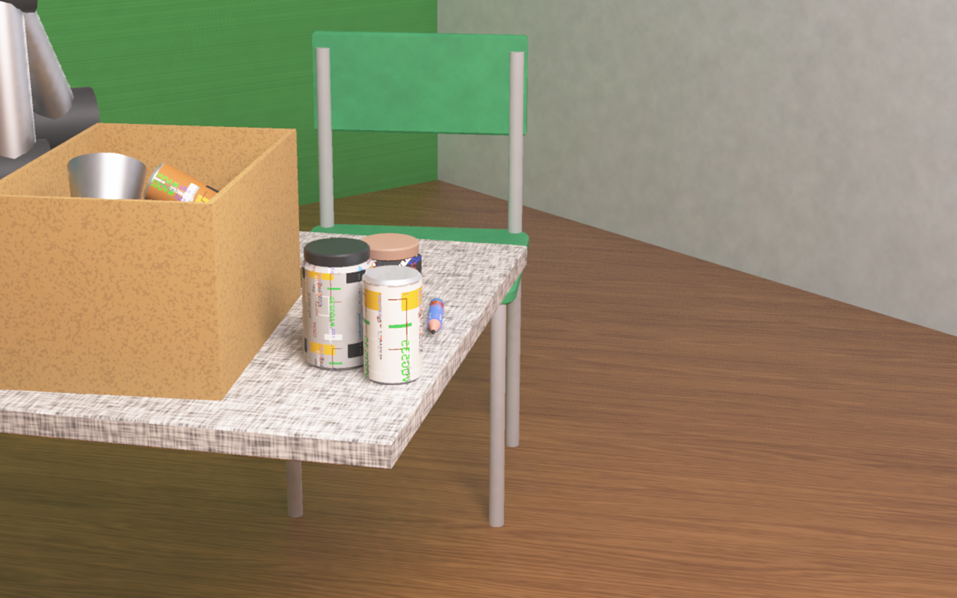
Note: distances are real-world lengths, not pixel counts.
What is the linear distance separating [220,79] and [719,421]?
2158mm

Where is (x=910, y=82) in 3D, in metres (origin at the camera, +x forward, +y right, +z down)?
(4.029, 1.066, -0.534)

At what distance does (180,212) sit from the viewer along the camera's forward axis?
1.708m

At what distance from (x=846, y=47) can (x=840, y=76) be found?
0.254ft

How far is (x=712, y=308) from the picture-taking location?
4272 mm

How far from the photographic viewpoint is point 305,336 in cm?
186.3

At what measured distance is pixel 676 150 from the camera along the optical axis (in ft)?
15.412

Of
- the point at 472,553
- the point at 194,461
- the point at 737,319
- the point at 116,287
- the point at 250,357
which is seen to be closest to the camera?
the point at 116,287

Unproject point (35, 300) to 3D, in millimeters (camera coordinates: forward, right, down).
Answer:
(1760, -478, 2)

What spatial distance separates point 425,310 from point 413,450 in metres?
1.334

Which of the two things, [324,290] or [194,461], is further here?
[194,461]

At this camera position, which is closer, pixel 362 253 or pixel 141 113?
pixel 362 253

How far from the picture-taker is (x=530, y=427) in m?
3.486

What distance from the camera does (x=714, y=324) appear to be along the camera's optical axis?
414.4 centimetres

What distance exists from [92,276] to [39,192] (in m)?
0.203

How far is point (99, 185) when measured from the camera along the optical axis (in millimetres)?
1799

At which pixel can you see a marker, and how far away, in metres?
[435,315], 1.990 metres

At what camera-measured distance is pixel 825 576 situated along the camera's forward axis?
284.6 cm
